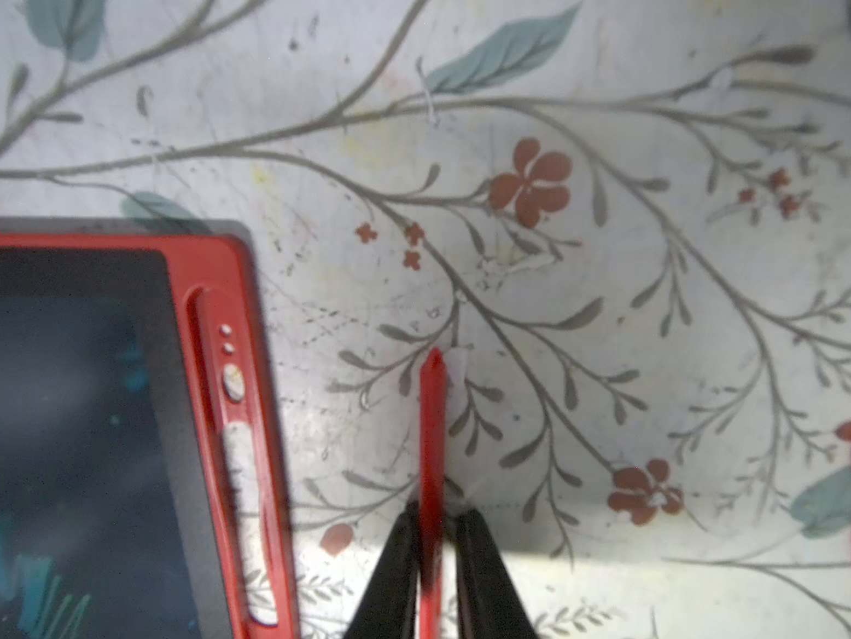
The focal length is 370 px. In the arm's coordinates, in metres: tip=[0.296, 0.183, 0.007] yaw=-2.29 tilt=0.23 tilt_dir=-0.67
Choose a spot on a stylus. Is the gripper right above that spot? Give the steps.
Stylus: pixel (431, 432)
Where the gripper would land: (446, 532)
Offset right in the picture ~ -0.004 m
Offset up in the picture ~ 0.029 m
Picture right, in the arm's axes = (cos(yaw), sin(yaw)) = (cos(-2.29), sin(-2.29)) = (-0.659, -0.752)
Picture up, in the arm's axes = (-sin(yaw), cos(yaw)) = (0.752, -0.659)
Move = offset right * picture right + offset up * picture up = -0.004 * (-0.659, -0.752) + 0.029 * (0.752, -0.659) = (0.024, -0.016) m
Target = tip + move = (0.296, 0.183) + (0.024, -0.016) = (0.320, 0.167) m
Length of the move = sqrt(0.024**2 + (-0.016)**2) = 0.029 m
Lined up (within 0.02 m)? 0.029 >= 0.02, so no
